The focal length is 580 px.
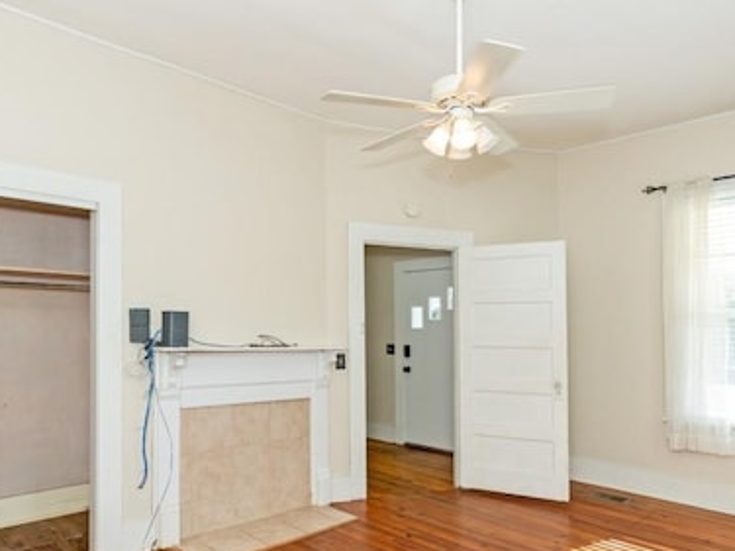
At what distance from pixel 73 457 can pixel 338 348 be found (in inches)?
87.0

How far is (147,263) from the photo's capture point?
3606mm

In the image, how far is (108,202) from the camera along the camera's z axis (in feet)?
11.3

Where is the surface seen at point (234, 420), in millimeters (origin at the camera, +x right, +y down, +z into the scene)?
(-921, 1008, 3949)

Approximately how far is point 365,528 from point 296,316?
159cm

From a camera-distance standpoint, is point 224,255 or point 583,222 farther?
point 583,222

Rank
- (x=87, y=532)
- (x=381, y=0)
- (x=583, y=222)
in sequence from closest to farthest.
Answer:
1. (x=381, y=0)
2. (x=87, y=532)
3. (x=583, y=222)

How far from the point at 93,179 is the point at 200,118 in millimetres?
880

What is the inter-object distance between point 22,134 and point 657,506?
5.07 m

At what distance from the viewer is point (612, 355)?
5.16 meters

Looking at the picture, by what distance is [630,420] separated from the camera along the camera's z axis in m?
4.98

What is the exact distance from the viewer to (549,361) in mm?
4644

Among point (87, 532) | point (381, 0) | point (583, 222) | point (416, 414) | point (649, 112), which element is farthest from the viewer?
point (416, 414)

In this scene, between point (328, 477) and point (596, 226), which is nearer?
point (328, 477)

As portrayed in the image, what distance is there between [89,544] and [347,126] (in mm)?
3511

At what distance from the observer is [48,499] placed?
167 inches

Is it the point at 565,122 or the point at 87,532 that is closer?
the point at 87,532

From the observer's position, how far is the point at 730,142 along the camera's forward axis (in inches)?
180

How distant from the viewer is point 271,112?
14.3 ft

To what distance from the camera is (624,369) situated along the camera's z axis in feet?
16.6

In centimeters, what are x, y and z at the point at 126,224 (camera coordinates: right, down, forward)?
(-146, -30, 352)

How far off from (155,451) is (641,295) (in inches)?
160

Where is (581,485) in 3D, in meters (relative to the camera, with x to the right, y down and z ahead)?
(1.91, 1.89, 5.11)
